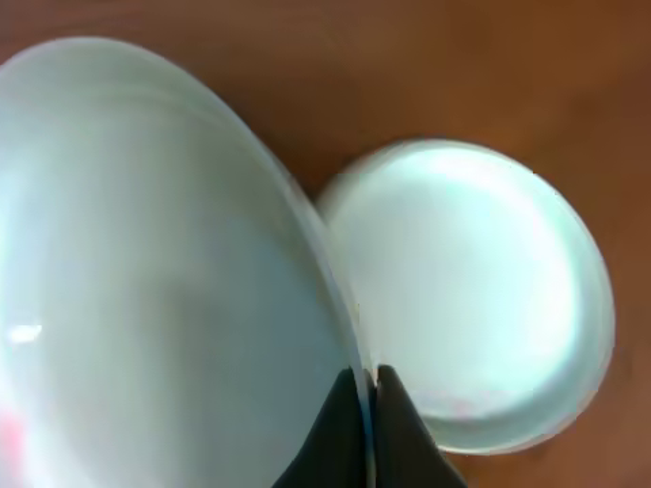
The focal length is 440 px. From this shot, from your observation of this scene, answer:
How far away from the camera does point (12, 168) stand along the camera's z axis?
5.21 inches

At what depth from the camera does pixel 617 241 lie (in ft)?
1.063

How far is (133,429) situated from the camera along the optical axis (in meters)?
0.133

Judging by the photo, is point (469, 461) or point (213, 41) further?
point (213, 41)

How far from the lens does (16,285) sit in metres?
0.143

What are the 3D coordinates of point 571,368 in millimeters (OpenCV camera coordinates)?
(163, 82, 279)

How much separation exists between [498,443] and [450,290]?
0.097m

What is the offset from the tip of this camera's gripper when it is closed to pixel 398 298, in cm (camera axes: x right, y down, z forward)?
(4.2, 0.2, 19.2)

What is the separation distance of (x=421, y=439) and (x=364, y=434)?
0.038 ft

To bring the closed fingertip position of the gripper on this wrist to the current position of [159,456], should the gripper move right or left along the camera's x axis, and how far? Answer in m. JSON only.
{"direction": "left", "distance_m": 0.054}

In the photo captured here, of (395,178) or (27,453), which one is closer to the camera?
(27,453)

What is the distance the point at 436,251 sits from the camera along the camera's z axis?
30.2 cm

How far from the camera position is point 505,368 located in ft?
0.906

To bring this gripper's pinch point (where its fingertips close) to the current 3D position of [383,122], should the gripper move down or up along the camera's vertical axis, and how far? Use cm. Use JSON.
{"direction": "up", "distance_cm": 13.0}

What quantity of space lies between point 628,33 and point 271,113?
37.0 centimetres

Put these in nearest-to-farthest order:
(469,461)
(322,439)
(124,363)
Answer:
(322,439) → (124,363) → (469,461)

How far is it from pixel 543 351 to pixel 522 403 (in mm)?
38

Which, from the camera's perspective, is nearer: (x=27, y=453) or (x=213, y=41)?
(x=27, y=453)

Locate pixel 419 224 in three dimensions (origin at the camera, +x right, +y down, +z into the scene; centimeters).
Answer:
(6.7, -1.4, 30.7)

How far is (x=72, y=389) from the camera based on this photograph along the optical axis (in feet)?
0.461

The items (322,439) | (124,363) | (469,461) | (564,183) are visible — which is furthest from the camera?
(564,183)

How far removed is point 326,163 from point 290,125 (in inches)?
1.63

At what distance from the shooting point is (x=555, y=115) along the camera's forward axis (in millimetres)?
365

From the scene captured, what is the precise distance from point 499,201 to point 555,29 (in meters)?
0.217

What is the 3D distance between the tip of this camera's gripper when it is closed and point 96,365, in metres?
0.086

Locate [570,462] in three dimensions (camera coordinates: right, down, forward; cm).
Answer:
(15.1, 13.6, 26.0)

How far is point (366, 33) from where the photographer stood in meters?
0.378
